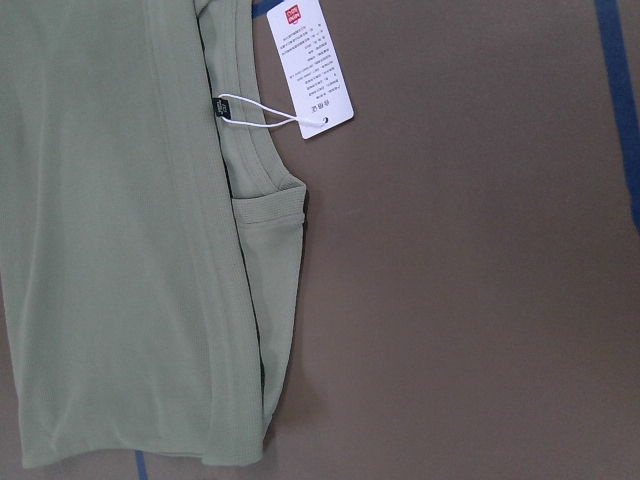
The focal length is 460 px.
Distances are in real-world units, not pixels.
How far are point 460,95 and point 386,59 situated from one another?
0.179ft

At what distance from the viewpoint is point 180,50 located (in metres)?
0.364

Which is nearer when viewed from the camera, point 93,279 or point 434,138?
point 434,138

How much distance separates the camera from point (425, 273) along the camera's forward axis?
0.290 metres

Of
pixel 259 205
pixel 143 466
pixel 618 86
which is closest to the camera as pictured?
pixel 618 86

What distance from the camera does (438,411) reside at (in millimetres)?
288

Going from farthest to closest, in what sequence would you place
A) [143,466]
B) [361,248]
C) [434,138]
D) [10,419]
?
[10,419]
[143,466]
[361,248]
[434,138]

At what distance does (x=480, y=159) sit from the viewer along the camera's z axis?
0.274 metres

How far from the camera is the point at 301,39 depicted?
1.063ft

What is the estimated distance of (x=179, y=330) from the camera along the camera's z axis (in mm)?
374

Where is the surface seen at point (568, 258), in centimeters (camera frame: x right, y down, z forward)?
(13.7, 1.1, 25.5)

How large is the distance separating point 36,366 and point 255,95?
1.116 feet

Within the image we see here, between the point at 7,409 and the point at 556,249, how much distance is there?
53.8 cm

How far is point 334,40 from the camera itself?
31.3cm

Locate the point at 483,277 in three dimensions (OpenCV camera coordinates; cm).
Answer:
(9.6, 2.3, 27.5)

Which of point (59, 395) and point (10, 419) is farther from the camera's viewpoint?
point (10, 419)

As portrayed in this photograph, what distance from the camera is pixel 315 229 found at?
32.3 centimetres

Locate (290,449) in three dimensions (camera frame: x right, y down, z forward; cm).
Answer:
(-2.2, 15.3, 33.5)

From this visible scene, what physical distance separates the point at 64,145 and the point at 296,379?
0.304 metres

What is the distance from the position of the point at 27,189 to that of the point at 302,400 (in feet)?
1.124

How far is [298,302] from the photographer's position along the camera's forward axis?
1.084ft

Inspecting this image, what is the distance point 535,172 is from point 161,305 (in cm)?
29.5

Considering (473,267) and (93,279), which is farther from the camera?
(93,279)
